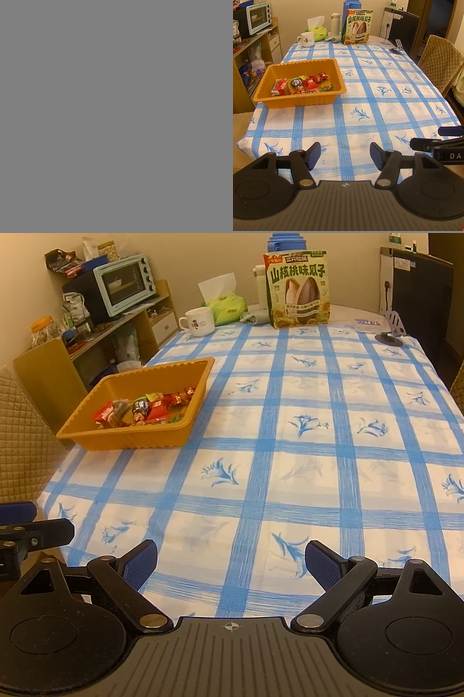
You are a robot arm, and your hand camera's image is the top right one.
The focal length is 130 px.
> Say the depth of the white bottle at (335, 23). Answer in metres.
Approx. 0.812 m
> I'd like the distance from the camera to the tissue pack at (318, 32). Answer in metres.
Approx. 0.741 m
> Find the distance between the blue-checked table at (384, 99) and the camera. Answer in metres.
Approx. 0.446 m
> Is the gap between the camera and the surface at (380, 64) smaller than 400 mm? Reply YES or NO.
NO
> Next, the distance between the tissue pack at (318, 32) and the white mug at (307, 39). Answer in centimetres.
Approx. 13.8 cm
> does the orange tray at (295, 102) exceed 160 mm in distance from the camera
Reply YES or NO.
YES
